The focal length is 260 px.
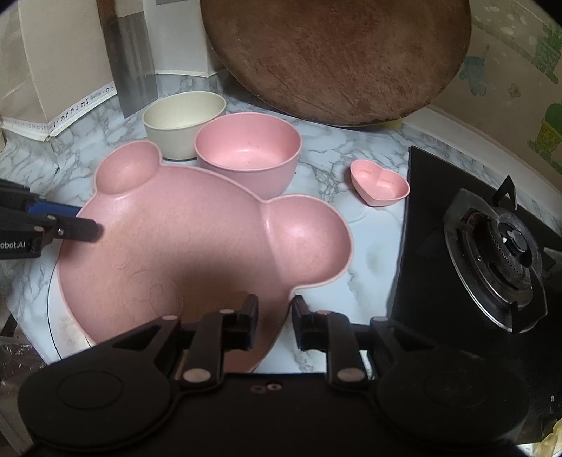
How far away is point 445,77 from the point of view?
0.820ft

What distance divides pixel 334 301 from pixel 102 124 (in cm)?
45.9

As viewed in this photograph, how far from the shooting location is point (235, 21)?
27.9 centimetres

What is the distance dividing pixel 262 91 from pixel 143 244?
31.3 cm

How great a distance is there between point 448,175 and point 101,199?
458 mm

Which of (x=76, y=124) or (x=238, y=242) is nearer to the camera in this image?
(x=238, y=242)

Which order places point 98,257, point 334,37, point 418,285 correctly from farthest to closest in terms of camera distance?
point 334,37 → point 418,285 → point 98,257

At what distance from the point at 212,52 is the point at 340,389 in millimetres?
481

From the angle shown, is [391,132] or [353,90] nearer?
[353,90]

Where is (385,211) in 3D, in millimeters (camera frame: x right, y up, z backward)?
(128, 33, -286)

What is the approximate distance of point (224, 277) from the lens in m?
0.178

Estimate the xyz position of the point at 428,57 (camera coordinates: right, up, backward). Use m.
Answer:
(0.202, 0.241, -0.239)

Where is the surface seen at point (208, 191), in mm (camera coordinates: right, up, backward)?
(-51, 36, -194)

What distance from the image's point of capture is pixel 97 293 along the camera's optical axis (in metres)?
0.157

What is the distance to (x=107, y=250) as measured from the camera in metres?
0.178

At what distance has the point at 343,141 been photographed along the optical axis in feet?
1.200

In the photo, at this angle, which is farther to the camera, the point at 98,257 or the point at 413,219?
the point at 413,219

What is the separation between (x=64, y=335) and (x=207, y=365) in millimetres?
213

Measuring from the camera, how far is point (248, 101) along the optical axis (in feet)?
1.405

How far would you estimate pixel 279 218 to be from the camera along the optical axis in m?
0.177

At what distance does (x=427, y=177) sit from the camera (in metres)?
0.329

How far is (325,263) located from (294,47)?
0.315 metres

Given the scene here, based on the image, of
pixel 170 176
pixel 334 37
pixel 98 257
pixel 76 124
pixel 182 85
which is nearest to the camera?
pixel 98 257
